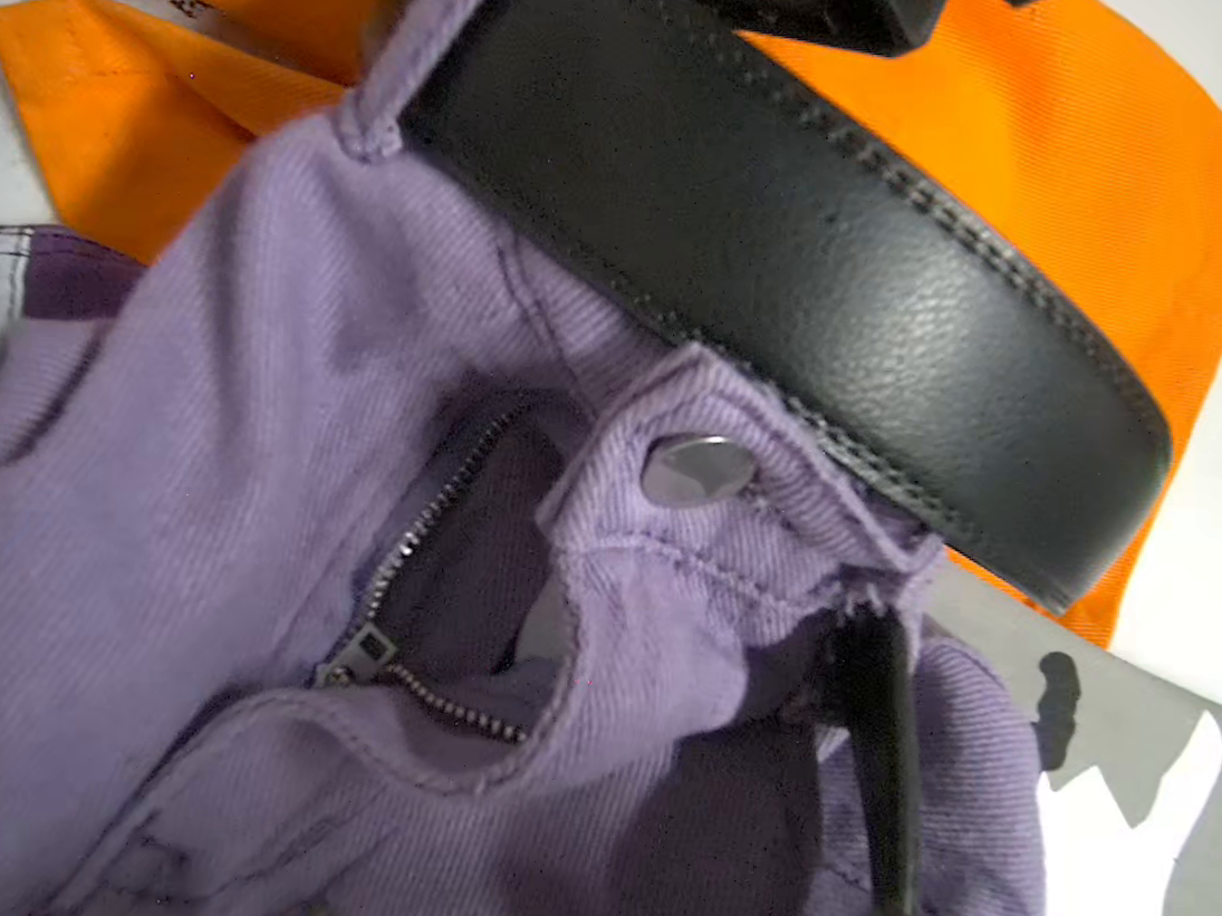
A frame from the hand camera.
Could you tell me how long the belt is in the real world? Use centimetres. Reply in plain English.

Roughly 9.9 centimetres.

